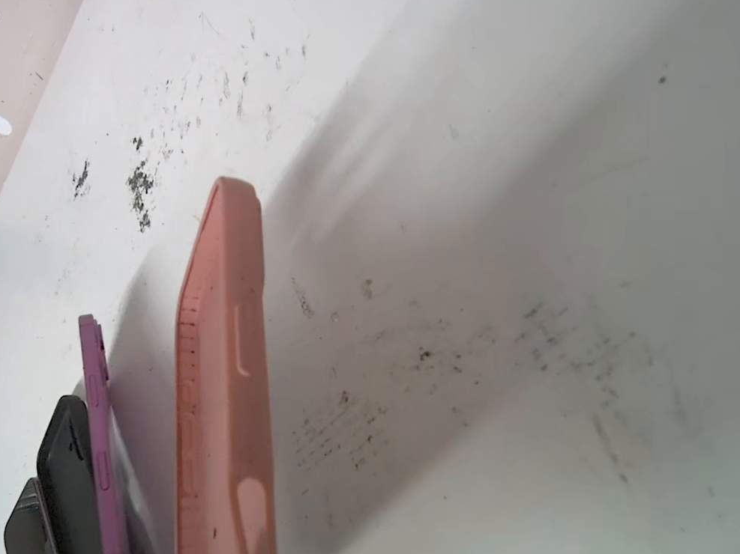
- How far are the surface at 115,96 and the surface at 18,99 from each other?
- 17.8 centimeters
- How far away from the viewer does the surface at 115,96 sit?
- 35.1 centimeters
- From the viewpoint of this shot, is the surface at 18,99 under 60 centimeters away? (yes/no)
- yes
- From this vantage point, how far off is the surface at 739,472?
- 13.9 centimeters
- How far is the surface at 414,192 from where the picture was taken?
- 20.1 centimeters
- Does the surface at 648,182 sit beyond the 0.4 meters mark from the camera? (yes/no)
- no
